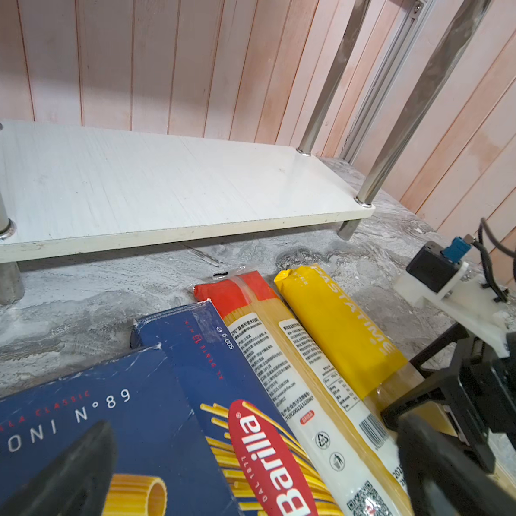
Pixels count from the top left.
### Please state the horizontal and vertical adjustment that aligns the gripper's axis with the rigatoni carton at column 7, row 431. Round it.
11 centimetres left, 3 centimetres down

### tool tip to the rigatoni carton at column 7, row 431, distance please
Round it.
12 centimetres

